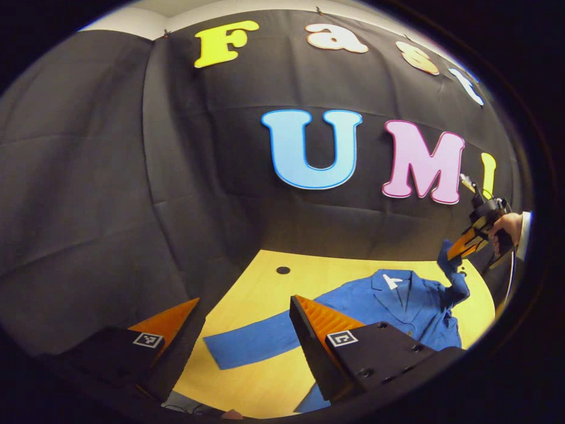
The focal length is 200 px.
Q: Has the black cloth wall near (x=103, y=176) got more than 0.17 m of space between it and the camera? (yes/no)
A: Yes.
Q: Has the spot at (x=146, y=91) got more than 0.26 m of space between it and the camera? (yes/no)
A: Yes.
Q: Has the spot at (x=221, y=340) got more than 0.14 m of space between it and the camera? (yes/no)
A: Yes.
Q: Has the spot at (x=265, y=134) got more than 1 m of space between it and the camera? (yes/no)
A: No.
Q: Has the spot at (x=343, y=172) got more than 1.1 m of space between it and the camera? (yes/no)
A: No.
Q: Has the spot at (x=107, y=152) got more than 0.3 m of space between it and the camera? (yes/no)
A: Yes.
